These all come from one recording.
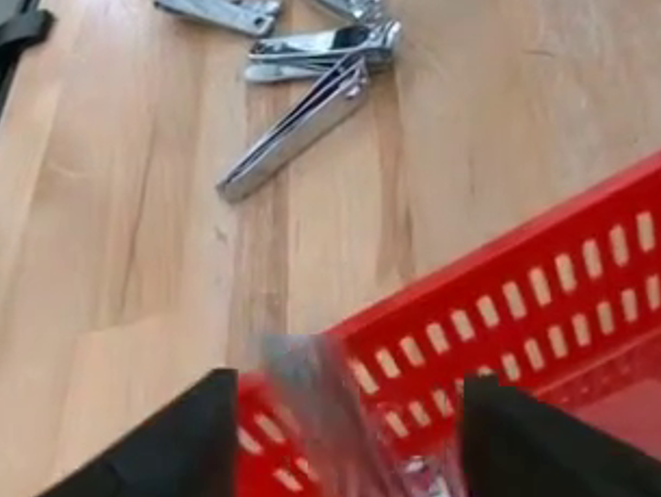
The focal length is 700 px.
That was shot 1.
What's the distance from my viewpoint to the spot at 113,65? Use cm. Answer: 37.9
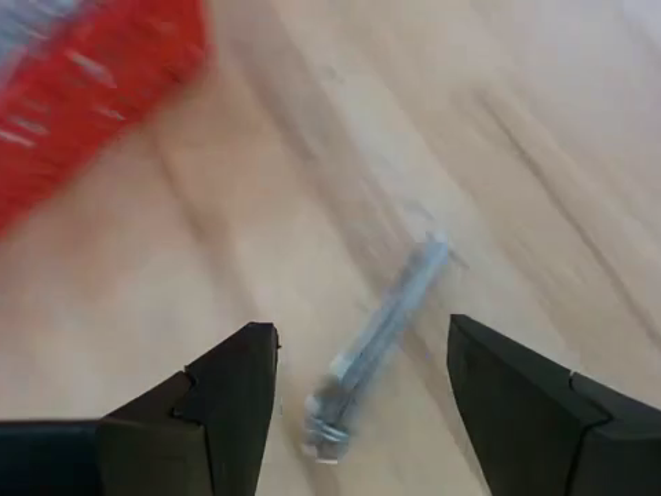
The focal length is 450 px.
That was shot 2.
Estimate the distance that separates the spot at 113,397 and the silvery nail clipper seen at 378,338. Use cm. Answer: 9.6
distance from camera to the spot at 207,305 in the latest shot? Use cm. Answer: 16.1
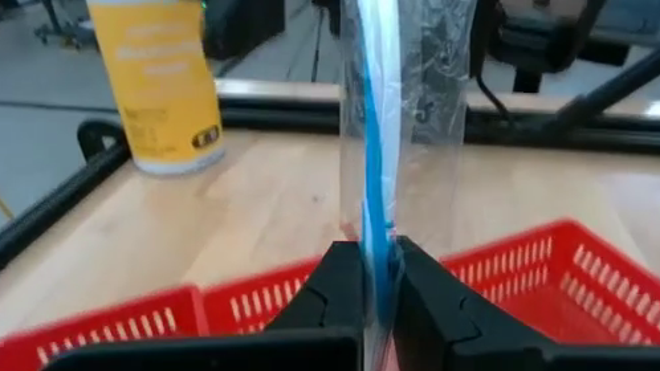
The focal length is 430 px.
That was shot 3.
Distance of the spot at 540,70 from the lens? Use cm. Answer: 17.3
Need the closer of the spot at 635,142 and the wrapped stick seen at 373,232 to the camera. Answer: wrapped stick seen at 373,232
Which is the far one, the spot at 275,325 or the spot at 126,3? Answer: spot at 126,3
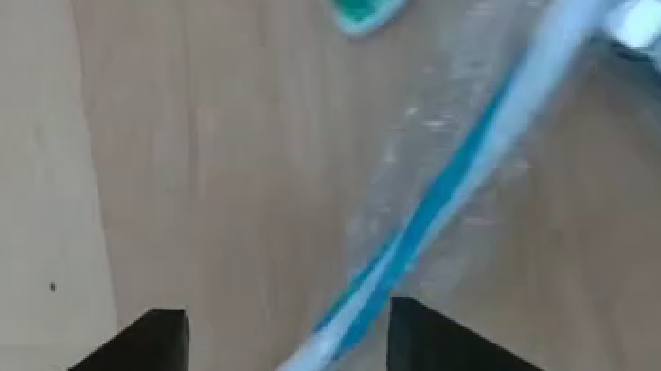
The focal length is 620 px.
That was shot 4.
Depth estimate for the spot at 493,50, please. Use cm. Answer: 13.6
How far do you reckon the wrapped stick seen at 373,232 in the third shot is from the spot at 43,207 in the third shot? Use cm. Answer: 43.7
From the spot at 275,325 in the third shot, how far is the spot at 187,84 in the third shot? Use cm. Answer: 42.3
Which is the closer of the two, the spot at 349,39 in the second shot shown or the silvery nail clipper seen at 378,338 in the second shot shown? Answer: silvery nail clipper seen at 378,338 in the second shot shown
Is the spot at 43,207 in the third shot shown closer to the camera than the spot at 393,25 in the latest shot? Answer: no
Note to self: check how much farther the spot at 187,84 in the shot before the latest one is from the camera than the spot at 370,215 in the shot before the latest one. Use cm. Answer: 35.0
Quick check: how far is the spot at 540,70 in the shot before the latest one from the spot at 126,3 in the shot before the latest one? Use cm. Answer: 36.3
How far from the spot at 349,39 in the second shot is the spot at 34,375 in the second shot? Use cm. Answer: 18.0
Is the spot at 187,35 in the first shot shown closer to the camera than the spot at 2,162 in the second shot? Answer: no
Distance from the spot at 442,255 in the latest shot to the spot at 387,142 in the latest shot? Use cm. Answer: 2.7
